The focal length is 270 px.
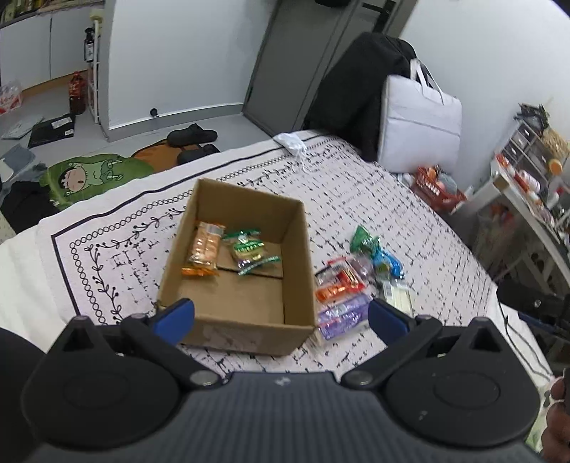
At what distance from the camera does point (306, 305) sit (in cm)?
28.6

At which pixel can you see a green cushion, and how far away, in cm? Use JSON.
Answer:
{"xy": [89, 175], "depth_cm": 95.9}

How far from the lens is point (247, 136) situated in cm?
152.3

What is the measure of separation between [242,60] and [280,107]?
1.322 ft

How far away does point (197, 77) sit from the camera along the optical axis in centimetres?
125.7

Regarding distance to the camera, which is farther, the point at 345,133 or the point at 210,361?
the point at 345,133

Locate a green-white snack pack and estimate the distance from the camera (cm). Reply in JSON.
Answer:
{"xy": [249, 249], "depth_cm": 38.5}

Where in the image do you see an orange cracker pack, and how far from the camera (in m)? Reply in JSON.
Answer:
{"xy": [204, 252], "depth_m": 0.349}

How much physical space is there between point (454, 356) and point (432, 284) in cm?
50.0

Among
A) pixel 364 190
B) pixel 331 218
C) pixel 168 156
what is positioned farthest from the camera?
pixel 168 156

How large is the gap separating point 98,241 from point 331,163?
54.7 centimetres

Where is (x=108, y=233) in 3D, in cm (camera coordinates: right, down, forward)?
(-27.6, -0.6, 35.8)

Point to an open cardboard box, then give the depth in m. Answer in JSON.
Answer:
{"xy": [249, 322], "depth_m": 0.233}

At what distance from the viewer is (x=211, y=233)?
0.38m

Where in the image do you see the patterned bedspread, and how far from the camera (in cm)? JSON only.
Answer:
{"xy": [356, 185], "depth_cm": 61.9}

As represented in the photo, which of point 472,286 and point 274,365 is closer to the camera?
point 274,365

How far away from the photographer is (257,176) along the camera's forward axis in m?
0.54

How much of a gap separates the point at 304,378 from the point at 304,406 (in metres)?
0.01

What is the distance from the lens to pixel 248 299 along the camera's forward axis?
0.36 m

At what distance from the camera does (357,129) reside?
0.69m

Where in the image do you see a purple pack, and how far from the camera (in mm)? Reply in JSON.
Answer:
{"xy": [339, 311], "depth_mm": 356}

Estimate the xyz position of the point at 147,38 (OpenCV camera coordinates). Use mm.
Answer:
(-642, -947, 874)

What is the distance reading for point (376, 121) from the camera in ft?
2.16
